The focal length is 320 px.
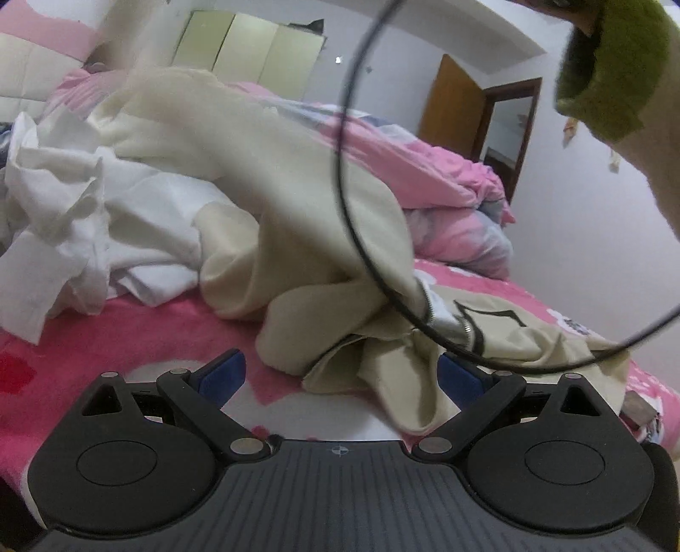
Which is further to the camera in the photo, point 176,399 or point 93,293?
point 93,293

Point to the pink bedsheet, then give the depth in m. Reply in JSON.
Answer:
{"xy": [127, 339], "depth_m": 0.183}

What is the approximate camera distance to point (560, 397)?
6.8 centimetres

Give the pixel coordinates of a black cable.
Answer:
(339,170)

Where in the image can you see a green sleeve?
(607,63)

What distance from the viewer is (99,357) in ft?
0.512

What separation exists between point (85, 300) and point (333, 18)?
9.158ft

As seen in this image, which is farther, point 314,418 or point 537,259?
point 537,259

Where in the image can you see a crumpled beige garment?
[297,204]

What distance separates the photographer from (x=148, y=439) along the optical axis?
0.055 meters

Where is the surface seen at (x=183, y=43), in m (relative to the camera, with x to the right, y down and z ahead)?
(-1.074, -1.617, 1.502)

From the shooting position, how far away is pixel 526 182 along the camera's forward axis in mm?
1868

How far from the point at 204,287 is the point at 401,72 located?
8.847ft

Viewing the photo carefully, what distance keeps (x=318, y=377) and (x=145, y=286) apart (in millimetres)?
158

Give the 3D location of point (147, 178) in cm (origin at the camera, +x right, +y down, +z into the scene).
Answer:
(-19.0, -10.1, 25.7)

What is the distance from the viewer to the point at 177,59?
153.4cm

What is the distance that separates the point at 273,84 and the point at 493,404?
228.0 centimetres

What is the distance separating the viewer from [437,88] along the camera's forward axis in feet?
6.792

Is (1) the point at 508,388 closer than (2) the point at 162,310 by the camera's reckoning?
Yes

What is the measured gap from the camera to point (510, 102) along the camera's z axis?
86.70 inches

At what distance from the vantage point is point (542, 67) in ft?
5.510
